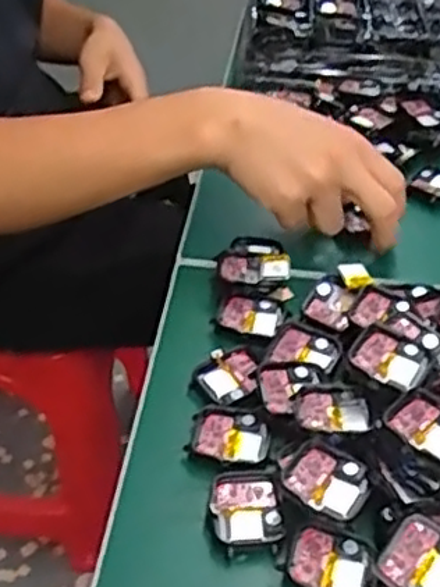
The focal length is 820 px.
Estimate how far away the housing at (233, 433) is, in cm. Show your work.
Edge pixels: (185, 446), (269, 446)
Physical size ≈ 4.7 cm
Apparent size = 269 − 185 = 84 px
Depth = focal length × physical size ÷ apparent size = 820 × 4.7 ÷ 84 = 45.9 cm
